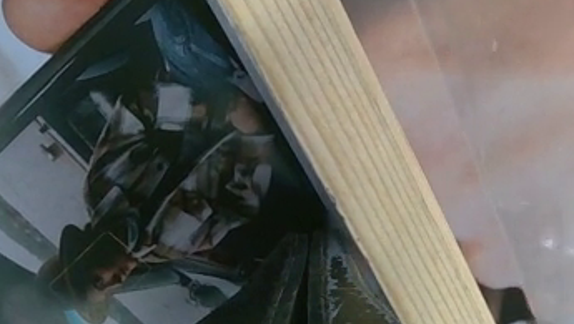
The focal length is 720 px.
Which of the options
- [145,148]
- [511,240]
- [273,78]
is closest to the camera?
[273,78]

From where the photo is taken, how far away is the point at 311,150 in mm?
121

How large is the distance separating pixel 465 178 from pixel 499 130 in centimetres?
1.3

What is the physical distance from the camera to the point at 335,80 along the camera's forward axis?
12.0cm

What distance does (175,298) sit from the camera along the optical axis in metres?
0.150

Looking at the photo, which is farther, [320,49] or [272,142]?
[272,142]

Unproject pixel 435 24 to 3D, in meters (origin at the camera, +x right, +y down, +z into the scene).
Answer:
(0.030, -0.028, 0.141)

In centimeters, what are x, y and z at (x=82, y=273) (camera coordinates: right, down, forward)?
(-3.9, 2.1, 14.2)

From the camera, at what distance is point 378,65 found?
0.141 metres

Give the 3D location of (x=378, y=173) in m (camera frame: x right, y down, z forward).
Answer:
(0.017, 0.002, 0.128)

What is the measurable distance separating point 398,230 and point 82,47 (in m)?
0.065

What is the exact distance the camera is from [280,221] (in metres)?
0.149

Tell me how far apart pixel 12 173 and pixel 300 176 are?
2.11 inches

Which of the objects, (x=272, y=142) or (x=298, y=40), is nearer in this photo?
(x=298, y=40)

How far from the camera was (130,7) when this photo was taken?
0.414ft

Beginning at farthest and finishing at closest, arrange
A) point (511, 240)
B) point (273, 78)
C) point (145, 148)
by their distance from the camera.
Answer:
point (511, 240)
point (145, 148)
point (273, 78)

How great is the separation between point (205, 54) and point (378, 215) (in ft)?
0.142

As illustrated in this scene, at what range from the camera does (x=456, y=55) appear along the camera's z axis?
14.5 centimetres

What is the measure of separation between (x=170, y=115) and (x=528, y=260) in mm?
92

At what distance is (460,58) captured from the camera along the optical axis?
14.5 cm

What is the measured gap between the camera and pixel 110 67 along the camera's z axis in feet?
0.424

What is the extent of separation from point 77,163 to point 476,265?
0.091 metres

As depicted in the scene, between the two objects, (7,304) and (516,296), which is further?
(516,296)
